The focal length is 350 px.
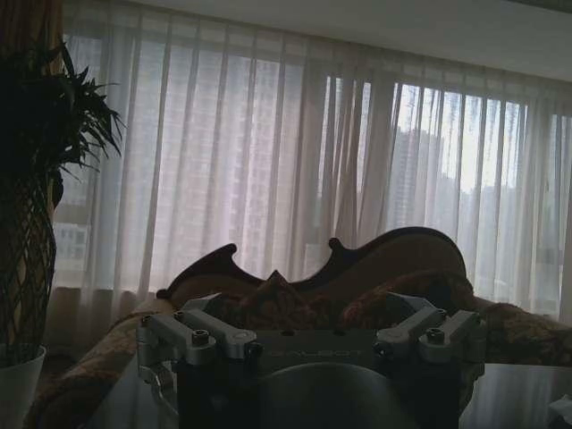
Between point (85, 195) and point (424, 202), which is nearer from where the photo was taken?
point (85, 195)

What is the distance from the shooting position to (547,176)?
2761 mm

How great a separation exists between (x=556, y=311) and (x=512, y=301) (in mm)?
405

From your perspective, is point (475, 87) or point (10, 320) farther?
point (475, 87)

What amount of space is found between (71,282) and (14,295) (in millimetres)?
628

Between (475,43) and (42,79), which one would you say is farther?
(475,43)

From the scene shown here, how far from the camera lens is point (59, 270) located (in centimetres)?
220.0

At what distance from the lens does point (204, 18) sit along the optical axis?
229.0cm

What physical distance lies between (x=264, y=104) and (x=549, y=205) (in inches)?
93.35

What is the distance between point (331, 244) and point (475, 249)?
1.426 meters

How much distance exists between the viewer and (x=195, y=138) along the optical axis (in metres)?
2.315

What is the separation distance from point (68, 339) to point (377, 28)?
2740 millimetres

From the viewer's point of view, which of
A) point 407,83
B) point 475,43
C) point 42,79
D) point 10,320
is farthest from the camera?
point 407,83

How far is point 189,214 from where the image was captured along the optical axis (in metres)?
2.311

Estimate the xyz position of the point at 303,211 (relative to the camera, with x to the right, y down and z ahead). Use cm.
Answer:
(11.4, -4.5, 243.9)

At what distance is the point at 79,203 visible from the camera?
7.299 ft

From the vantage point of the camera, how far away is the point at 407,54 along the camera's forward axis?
2568 mm

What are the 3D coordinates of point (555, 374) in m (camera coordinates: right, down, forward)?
(0.501, 0.294, 0.645)

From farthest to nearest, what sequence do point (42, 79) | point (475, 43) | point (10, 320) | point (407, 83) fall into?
1. point (407, 83)
2. point (475, 43)
3. point (10, 320)
4. point (42, 79)

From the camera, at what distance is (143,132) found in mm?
2264

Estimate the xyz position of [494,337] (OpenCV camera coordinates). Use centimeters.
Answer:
(87.5, 50.5, 145.9)

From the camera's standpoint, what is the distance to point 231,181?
2.356 metres

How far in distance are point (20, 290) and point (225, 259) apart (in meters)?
0.953
